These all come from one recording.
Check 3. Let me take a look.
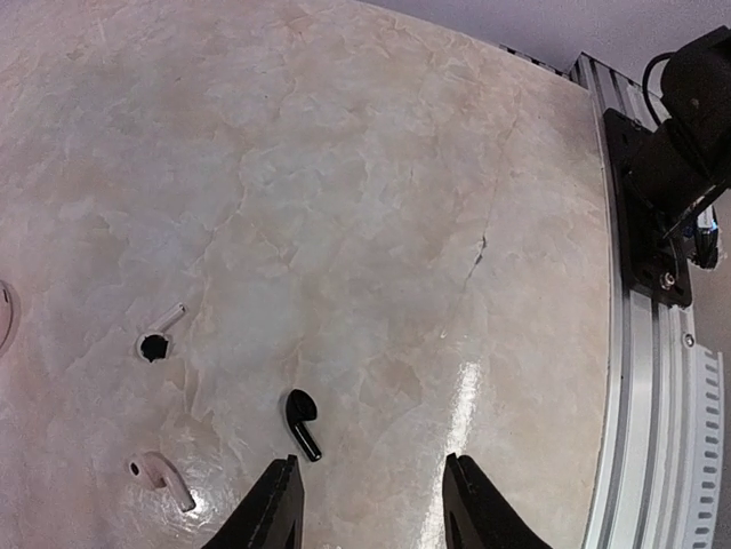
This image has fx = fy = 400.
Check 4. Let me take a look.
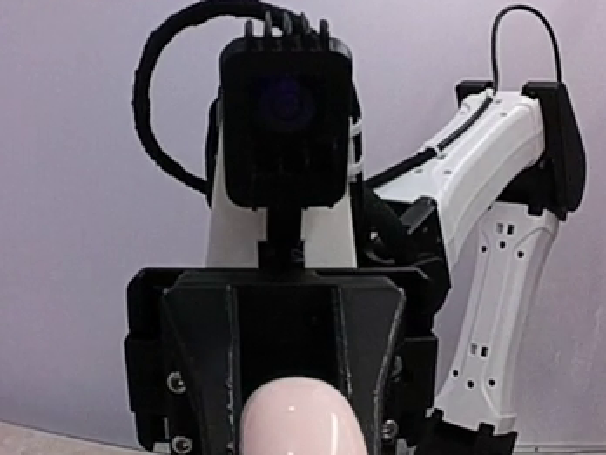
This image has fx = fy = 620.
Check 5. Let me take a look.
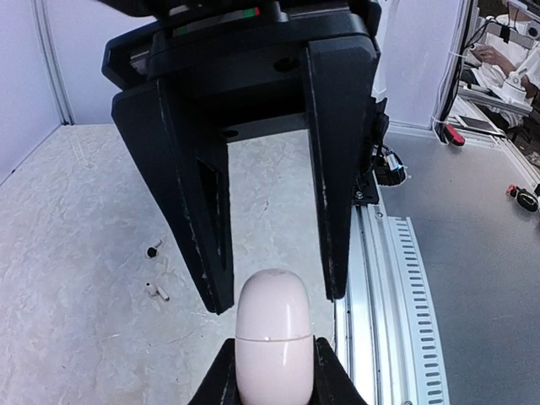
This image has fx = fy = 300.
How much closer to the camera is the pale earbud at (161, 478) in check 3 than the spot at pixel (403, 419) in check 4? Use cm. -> 5.2 cm.
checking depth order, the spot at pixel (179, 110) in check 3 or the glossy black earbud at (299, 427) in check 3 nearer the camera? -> The glossy black earbud at (299, 427) in check 3.
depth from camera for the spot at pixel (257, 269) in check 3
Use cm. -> ~20.0 cm.
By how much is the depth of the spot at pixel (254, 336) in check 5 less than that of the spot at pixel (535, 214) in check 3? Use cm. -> 17.7 cm.
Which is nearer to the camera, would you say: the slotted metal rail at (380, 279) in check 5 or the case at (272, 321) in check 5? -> The case.
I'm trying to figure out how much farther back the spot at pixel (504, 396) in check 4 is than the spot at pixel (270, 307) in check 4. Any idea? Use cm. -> ~29.3 cm.
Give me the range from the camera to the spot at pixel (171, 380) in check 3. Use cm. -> ~16.8 cm.
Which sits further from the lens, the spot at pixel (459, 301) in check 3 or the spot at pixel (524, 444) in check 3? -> The spot at pixel (459, 301) in check 3.
